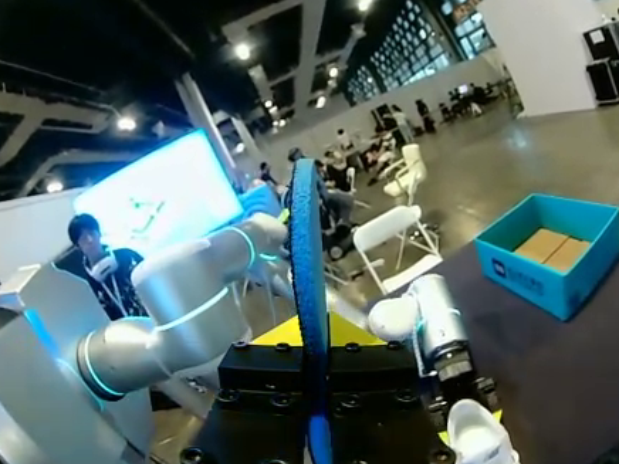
Between pixel (x=142, y=81) and pixel (x=117, y=308), the lens is nearest to pixel (x=117, y=308).
The direct distance between pixel (x=117, y=308) and pixel (x=523, y=190) works out to 13 feet.
The camera is separated from pixel (x=375, y=168) by 21 feet.
The 3D distance between pixel (x=273, y=70) and pixel (x=425, y=39) comes to 13 feet.
The camera is separated from pixel (x=273, y=70) by 21 feet.
The distance from pixel (x=156, y=122) to pixel (x=142, y=81) is 4 feet.
